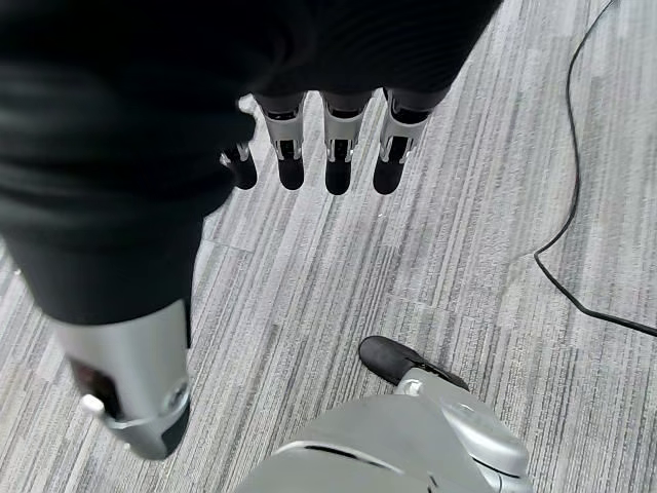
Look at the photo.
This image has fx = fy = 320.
which is nearer, the spot at (425, 458) or the spot at (102, 383)
Options: the spot at (102, 383) | the spot at (425, 458)
the spot at (102, 383)
Determine whether the spot at (305, 371) is positioned at a distance of less than 1000 mm from the camera.
Options: Yes | No
Yes
Say the depth of the spot at (532, 361).
Options: 504 mm | 272 mm
504 mm
how far away is the spot at (303, 336) from the camera in this shot
Options: 1942 mm | 1098 mm | 3435 mm | 621 mm
621 mm
